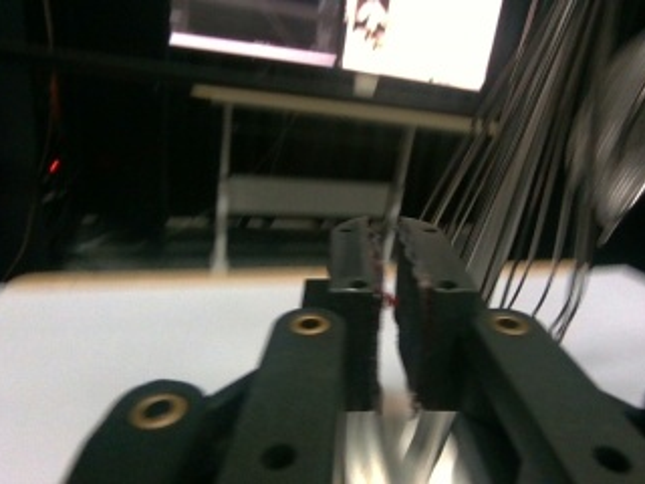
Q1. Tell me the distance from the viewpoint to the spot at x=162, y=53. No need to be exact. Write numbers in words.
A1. one hundred forty-six centimetres

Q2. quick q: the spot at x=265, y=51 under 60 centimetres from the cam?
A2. no

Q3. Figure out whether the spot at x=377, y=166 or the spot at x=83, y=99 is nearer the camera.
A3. the spot at x=83, y=99

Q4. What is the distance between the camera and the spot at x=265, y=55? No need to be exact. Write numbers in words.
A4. one hundred fifty-one centimetres

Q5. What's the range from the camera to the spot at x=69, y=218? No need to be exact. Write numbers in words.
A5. one hundred seventy-three centimetres

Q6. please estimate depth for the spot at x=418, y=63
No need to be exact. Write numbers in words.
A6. one hundred sixty-six centimetres

